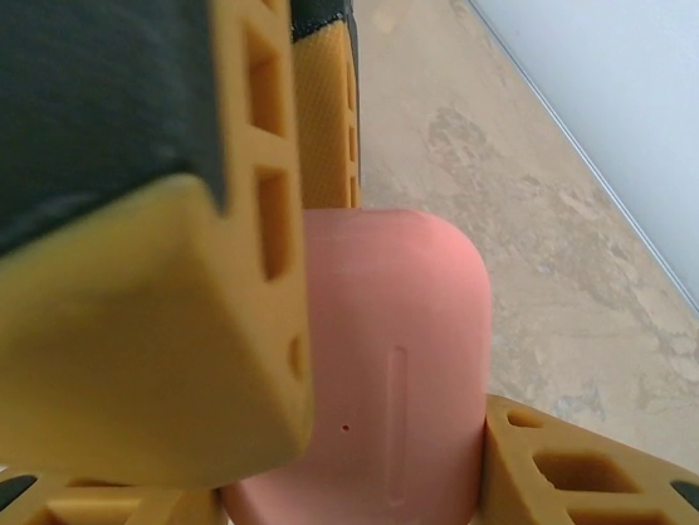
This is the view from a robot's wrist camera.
**Question:** In three-dimensional space, how far apart are the point at <503, 219> and the case at <395, 385>? Use m. Reply in plain English.
**Answer:** 0.396 m

**Question:** What's the length of the vector from the point at <72, 204> to the point at <483, 389>? Use m. Reply in plain English.
**Answer:** Approximately 0.066 m.

**Question:** Given the point at <0, 122> and the point at <483, 389>, return the one closer to the camera. Reply in plain English.
**Answer:** The point at <0, 122> is closer.

**Question:** Camera-wise, the point at <446, 448> or the point at <503, 219>, which is closer? Reply in plain English.
**Answer:** The point at <446, 448> is closest.

